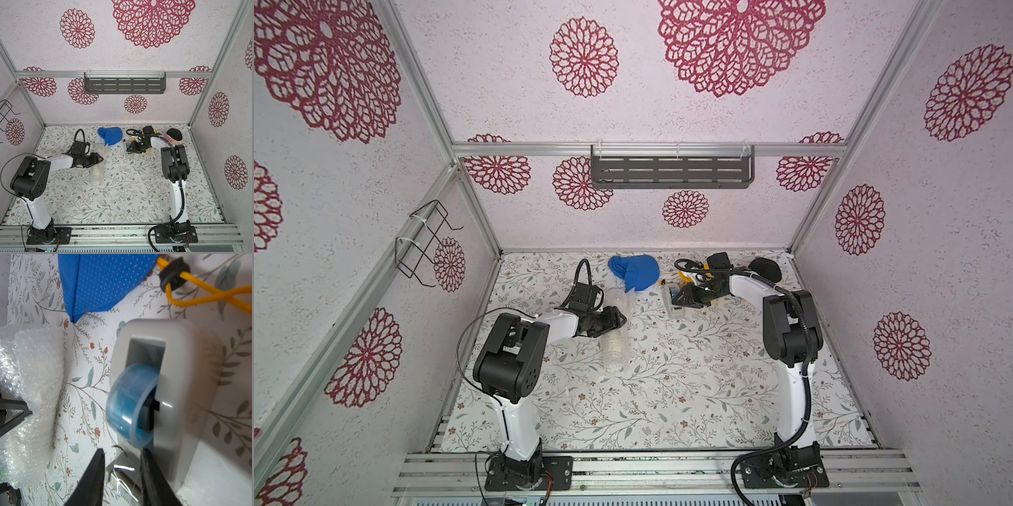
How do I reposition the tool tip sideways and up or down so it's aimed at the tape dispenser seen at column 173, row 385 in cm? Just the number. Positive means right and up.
(+2, +6)

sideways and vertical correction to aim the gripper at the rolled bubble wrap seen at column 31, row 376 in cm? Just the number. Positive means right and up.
(-11, +1)

